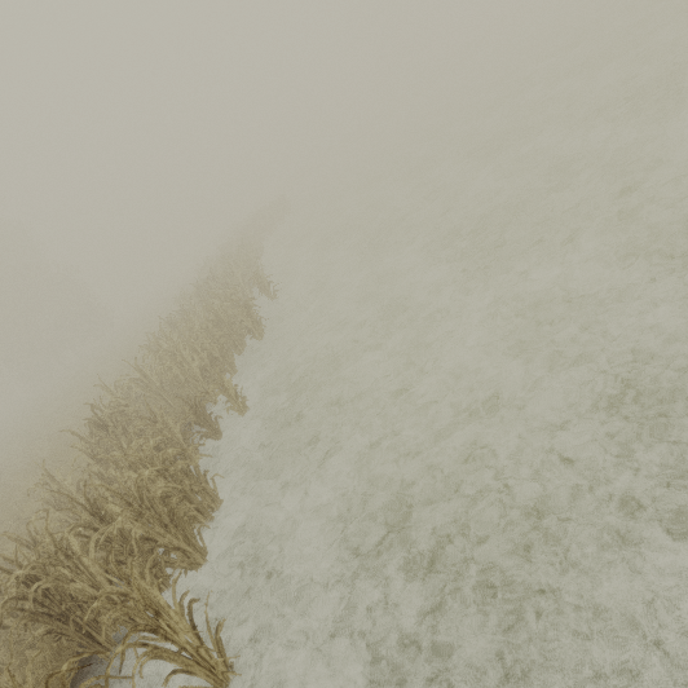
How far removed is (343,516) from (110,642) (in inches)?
138

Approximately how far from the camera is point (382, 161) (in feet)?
97.0

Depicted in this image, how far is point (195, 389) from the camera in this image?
402 inches

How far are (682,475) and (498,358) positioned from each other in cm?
278

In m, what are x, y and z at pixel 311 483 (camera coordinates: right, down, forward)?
(-0.52, 2.08, 6.39)

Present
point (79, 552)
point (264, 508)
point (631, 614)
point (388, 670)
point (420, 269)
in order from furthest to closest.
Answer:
point (420, 269) > point (264, 508) > point (79, 552) > point (388, 670) > point (631, 614)

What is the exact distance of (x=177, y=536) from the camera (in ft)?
18.4

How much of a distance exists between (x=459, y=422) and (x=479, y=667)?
9.26 ft

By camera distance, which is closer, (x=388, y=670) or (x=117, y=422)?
(x=388, y=670)

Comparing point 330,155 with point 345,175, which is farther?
point 330,155

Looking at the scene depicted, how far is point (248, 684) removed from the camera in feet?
14.4

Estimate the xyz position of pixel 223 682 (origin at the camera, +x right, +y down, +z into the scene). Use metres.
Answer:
(-1.20, 3.32, 4.22)

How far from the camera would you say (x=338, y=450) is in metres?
6.69

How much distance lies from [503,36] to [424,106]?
1965 cm

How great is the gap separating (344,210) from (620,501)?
2149 cm

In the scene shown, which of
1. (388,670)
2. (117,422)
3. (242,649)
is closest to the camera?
(388,670)

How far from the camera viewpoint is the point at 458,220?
11958 millimetres

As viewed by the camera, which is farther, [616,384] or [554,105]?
[554,105]

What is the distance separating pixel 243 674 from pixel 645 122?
42.2 feet

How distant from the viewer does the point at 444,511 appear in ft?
16.0

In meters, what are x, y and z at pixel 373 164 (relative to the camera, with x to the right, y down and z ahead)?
(2.17, -13.71, 30.88)

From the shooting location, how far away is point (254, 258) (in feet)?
65.0
